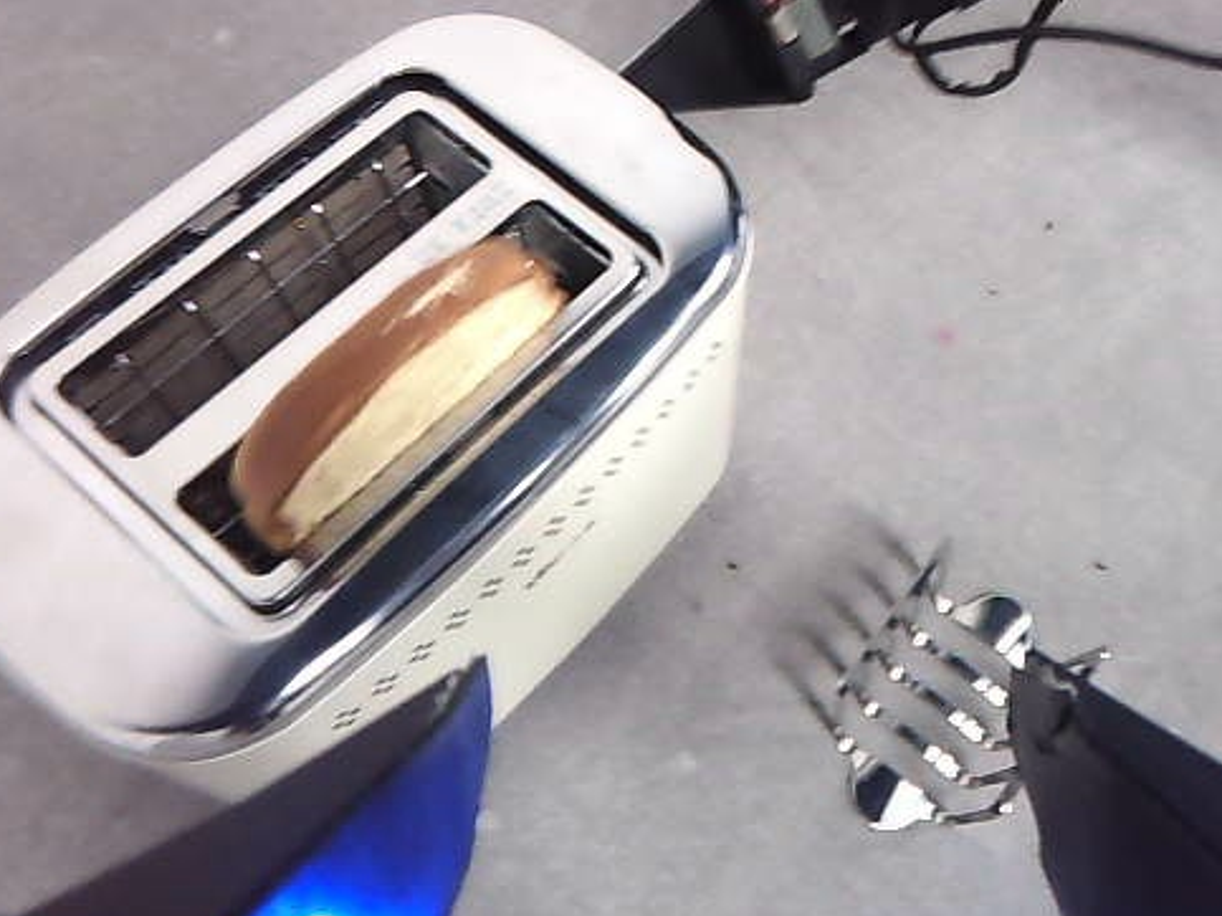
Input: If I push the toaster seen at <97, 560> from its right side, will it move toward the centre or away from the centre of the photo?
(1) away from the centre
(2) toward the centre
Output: 1
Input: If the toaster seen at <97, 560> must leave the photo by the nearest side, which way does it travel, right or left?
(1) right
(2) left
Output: 2
